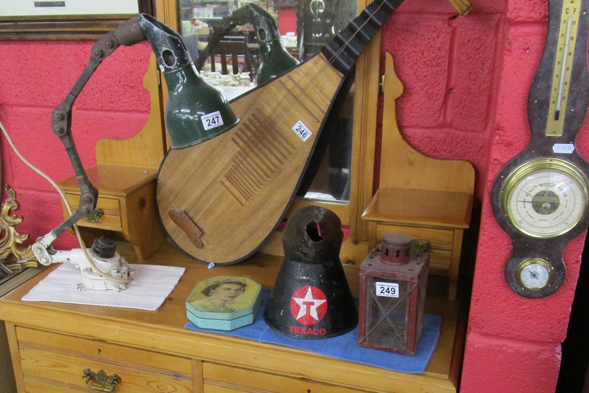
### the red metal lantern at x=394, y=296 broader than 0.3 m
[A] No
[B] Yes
A

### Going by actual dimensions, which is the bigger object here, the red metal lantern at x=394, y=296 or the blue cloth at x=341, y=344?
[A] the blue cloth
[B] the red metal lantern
A

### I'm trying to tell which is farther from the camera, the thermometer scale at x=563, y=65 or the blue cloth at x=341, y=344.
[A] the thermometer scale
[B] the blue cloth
B

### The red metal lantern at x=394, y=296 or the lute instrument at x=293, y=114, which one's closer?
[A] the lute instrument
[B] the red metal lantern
B

